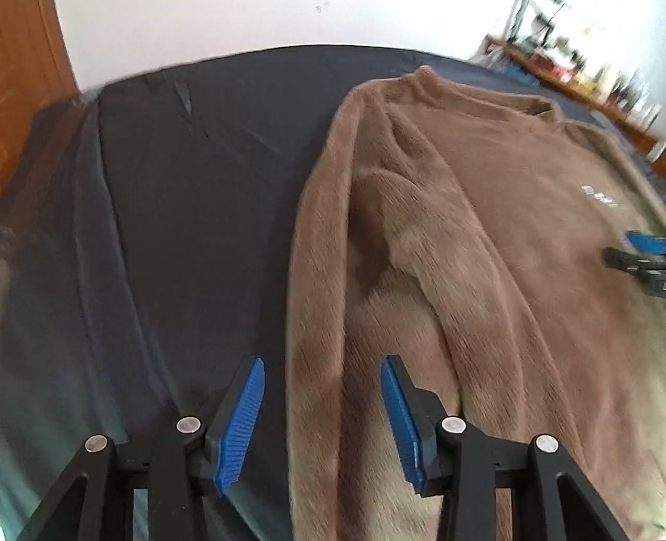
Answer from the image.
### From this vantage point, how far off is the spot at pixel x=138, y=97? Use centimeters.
27.8 cm

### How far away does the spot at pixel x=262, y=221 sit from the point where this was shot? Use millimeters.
203 mm

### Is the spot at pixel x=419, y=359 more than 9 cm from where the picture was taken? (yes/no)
Yes

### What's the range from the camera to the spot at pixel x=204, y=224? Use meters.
0.198 m

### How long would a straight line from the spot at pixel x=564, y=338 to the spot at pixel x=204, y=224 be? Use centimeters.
25.4 cm

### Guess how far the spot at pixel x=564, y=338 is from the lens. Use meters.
0.176 m

